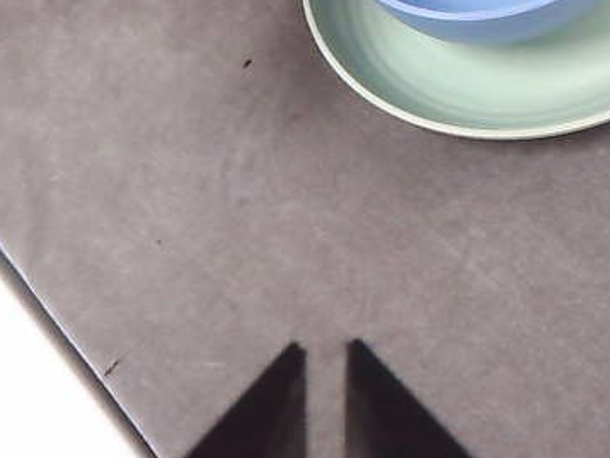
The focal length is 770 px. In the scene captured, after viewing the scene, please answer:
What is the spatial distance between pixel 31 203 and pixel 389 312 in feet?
0.649

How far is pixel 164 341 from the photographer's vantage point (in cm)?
34.5

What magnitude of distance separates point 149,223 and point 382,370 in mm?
271

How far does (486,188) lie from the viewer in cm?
31.7

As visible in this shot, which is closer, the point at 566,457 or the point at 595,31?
the point at 566,457

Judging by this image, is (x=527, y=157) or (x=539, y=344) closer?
(x=539, y=344)

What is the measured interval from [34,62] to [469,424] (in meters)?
0.303

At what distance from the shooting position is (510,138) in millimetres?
301

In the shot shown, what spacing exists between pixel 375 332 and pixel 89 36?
23.5 cm

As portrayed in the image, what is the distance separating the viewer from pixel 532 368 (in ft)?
0.944

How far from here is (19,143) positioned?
0.412m

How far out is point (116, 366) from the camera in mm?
349

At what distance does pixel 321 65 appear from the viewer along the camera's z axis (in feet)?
1.202

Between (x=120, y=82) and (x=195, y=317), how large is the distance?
139 mm

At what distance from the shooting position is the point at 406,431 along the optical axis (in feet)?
0.304

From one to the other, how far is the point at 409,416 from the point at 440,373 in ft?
0.686

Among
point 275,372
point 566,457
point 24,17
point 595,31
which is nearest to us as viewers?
point 275,372

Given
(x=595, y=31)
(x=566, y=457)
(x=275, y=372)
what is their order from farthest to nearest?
(x=595, y=31), (x=566, y=457), (x=275, y=372)

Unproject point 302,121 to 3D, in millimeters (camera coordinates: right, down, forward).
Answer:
(-1, -51, 359)

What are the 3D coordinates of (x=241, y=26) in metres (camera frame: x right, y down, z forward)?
(-0.033, -0.104, 0.389)

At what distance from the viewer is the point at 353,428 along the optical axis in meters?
0.107

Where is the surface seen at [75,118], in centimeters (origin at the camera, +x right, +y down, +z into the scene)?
(-12.1, -5.9, 40.5)

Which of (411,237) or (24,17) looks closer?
(411,237)
